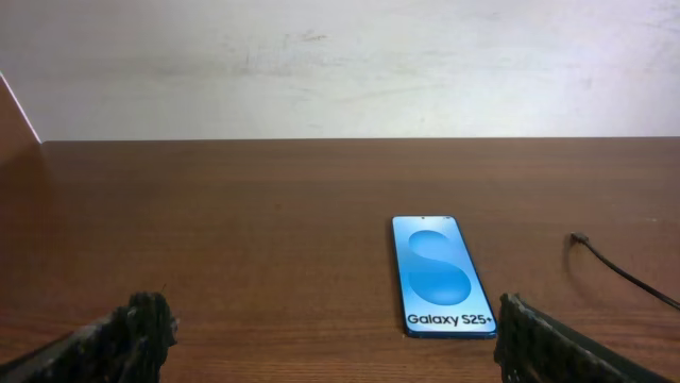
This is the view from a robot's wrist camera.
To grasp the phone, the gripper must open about seven centimetres.
